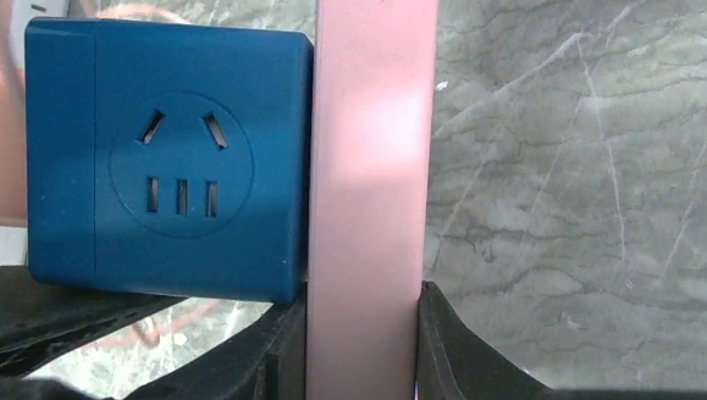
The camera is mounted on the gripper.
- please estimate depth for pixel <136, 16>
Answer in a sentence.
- The depth of pixel <136, 16> is 283mm.
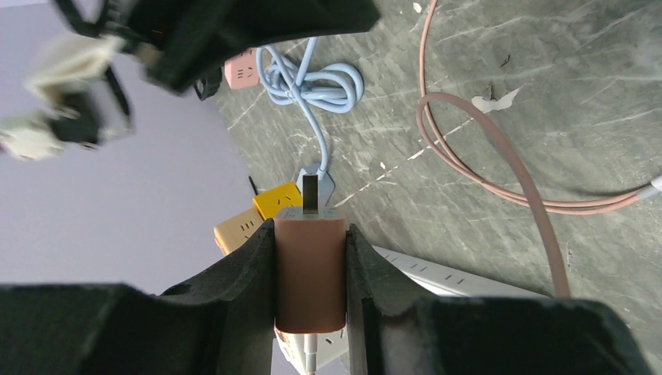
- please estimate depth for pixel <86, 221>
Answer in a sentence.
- The depth of pixel <86, 221> is 601mm.
